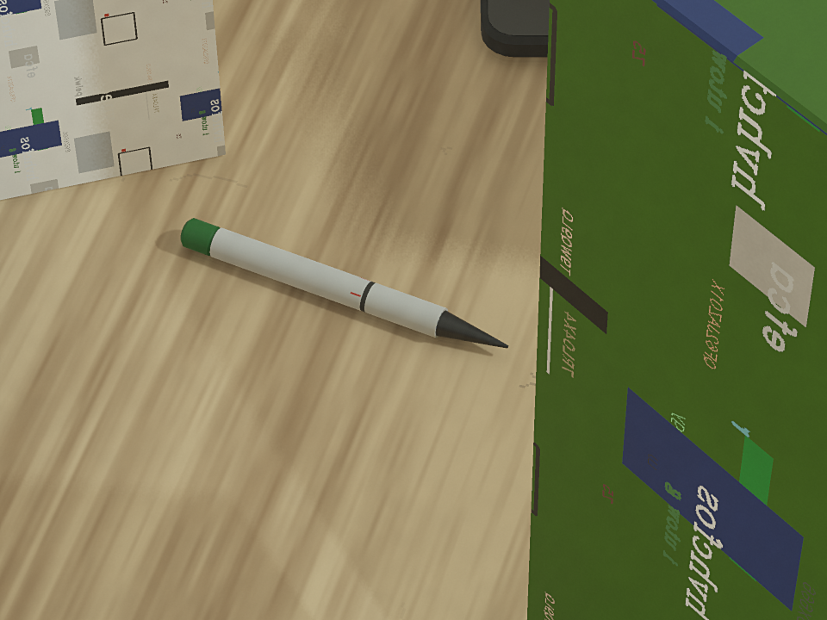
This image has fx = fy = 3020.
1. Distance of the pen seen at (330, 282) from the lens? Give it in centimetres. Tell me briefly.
Somewhere near 78.8 centimeters.
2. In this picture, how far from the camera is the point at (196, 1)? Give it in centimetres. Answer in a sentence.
The depth is 77.9 centimeters.
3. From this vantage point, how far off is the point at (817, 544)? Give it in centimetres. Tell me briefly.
Estimated at 51.5 centimeters.
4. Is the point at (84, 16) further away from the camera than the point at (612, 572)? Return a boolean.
True
